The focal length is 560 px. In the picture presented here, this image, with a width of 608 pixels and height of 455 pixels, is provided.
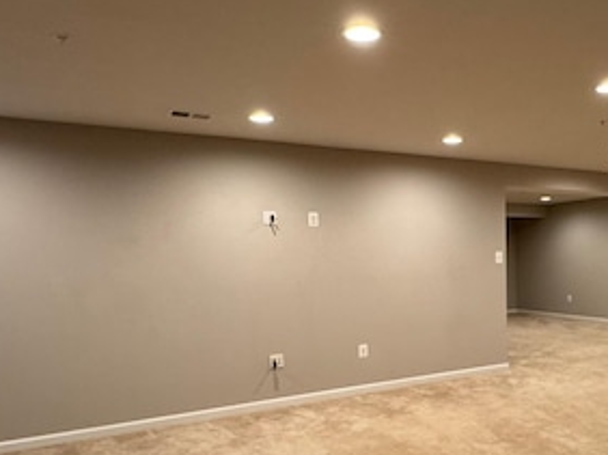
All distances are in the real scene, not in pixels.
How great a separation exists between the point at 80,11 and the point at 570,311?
9081 mm

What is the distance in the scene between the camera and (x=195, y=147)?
193 inches

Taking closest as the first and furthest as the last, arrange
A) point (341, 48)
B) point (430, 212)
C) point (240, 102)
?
point (341, 48) < point (240, 102) < point (430, 212)

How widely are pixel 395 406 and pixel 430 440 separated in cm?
98

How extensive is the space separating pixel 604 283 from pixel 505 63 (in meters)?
7.29

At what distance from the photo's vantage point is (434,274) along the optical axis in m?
5.51

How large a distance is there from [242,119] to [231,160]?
2.26ft

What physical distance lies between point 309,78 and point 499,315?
3.67 meters

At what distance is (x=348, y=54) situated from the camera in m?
2.87

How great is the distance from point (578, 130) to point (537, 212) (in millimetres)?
6017

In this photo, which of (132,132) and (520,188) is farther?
(520,188)

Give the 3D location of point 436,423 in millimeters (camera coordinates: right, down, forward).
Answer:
(1034, 1526, 4055)

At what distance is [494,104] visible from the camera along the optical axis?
3.62 metres

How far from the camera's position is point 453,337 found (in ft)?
18.3

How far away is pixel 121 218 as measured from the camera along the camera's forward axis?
472 centimetres

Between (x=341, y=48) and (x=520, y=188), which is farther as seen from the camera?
(x=520, y=188)

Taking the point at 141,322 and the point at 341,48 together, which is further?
the point at 141,322

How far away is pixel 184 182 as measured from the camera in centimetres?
486

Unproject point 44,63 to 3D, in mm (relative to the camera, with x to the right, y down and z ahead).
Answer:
(-1199, -771, 3297)

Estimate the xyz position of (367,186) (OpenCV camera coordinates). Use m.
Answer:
(0.66, -0.36, 5.34)

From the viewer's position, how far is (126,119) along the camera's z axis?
4.50m

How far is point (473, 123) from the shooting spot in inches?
165

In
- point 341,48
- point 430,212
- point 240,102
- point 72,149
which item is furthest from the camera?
point 430,212
